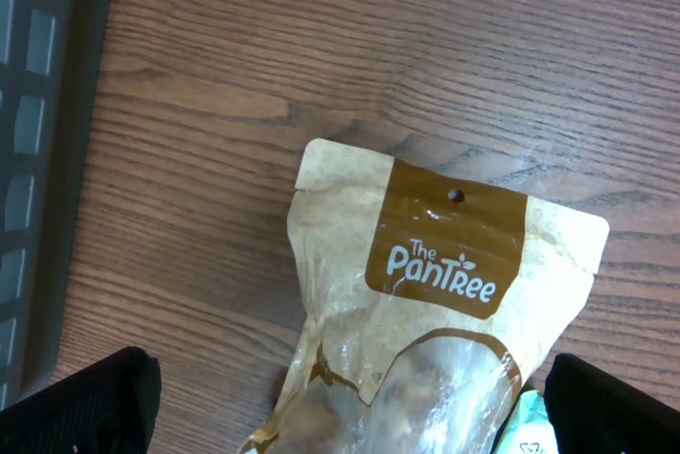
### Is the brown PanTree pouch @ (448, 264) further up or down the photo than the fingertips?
up

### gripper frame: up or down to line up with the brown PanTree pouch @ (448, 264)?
down

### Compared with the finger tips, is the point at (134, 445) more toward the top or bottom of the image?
bottom

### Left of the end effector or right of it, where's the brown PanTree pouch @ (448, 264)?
right

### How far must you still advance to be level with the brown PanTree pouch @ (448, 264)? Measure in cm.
8.6 centimetres

